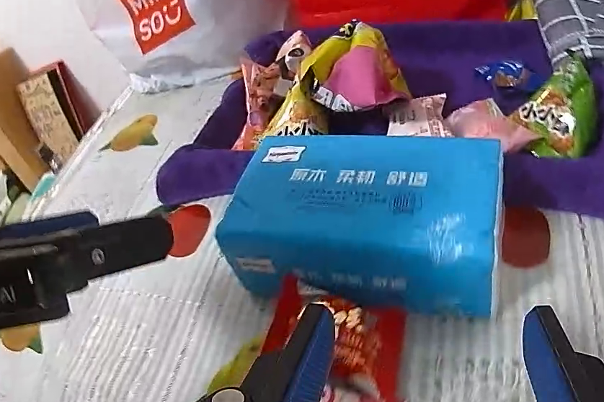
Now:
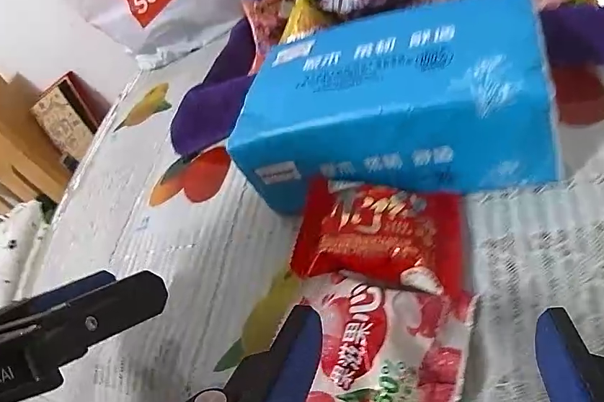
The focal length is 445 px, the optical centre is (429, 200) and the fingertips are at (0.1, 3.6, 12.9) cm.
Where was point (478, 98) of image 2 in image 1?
[434, 251]
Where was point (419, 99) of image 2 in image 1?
[387, 239]
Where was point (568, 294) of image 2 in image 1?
out of view
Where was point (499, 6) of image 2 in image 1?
[470, 158]
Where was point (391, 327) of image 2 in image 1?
out of view
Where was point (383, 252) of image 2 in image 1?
[337, 358]
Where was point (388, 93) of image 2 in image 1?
[361, 226]
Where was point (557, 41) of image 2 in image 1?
[517, 186]
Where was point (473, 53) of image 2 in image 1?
[438, 206]
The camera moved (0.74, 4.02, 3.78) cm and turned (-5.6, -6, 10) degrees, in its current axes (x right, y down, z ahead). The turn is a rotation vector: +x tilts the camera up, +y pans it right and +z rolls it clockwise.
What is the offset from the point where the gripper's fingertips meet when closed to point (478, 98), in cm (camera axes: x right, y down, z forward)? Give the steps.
In image 1: (434, 251)
Lens distortion: small
With the camera's turn undone = (434, 251) rotated by (5.6, 6, -10) degrees = (485, 202)
Shift in y = 202 - 98 = 104 px
Pixels from centre = 202 - 200 = 2 px
Depth = (focal length * move down - pixels from centre * move ahead) / shift = (445 * 4.02 - 2 * 3.78) / 104 = (1788.9 - 7.56) / 104 = 1781.34 / 104 = 17.1 cm
Right of the camera = (x - centre x) * depth / focal length = (478 - 429) * 17.1 / 445 = 1.9 cm
Down from the camera = (y - centre y) * depth / focal length = (98 - 200) * 17.1 / 445 = -3.9 cm
Offset = (right, down, depth) - fingertips = (1.9, -3.9, 17.1) - (0.1, 3.6, 12.9) = (1.8, -7.5, 4.2) cm
Would closing now pinch that exact spot? no
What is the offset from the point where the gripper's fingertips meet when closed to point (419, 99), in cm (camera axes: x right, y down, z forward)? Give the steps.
In image 1: (387, 239)
Lens distortion: small
With the camera's turn undone = (387, 239) rotated by (5.6, 6, -10) degrees = (437, 198)
Shift in y = 198 - 99 = 99 px
Pixels from centre = 198 - 200 = -2 px
Depth = (focal length * move down - pixels from centre * move ahead) / shift = (445 * 4.02 - (-2) * 3.78) / 99 = (1788.9 - (-7.56)) / 99 = 1796.46 / 99 = 18.1 cm
Right of the camera = (x - centre x) * depth / focal length = (419 - 429) * 18.1 / 445 = -0.4 cm
Down from the camera = (y - centre y) * depth / focal length = (99 - 200) * 18.1 / 445 = -4.1 cm
Offset = (right, down, depth) - fingertips = (-0.4, -4.1, 18.1) - (0.1, 3.6, 12.9) = (-0.5, -7.7, 5.2) cm
Would closing now pinch that exact spot? no
